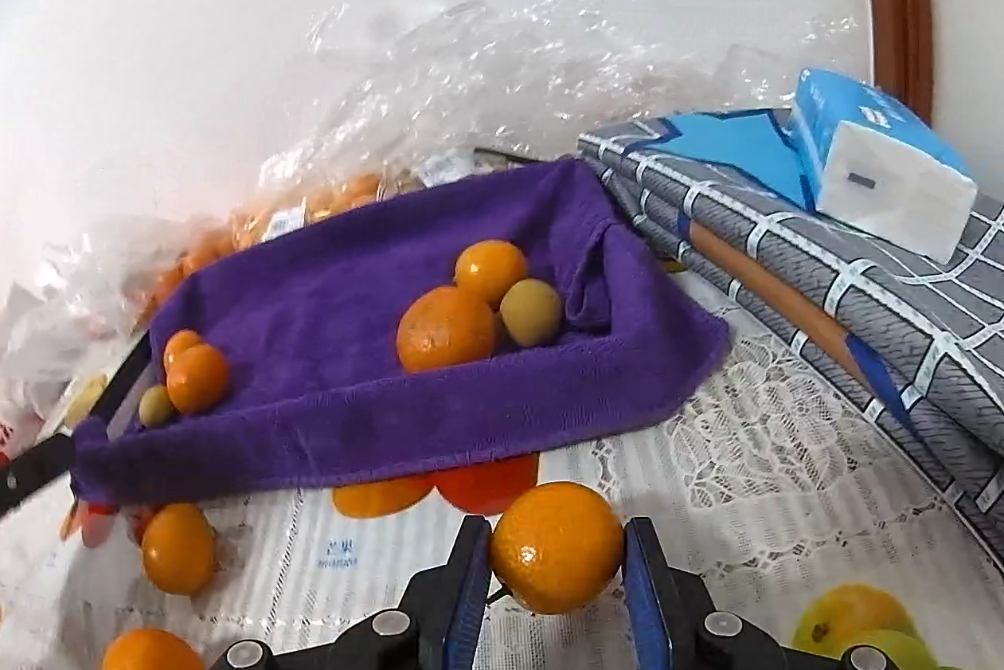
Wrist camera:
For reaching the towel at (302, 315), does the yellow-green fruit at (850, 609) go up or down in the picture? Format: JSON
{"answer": "up"}
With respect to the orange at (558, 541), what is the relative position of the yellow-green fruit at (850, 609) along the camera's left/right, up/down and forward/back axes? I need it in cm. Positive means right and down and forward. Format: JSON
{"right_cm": 8, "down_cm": 3, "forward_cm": 1}
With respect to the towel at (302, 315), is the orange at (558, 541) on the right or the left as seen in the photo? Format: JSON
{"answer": "right"}
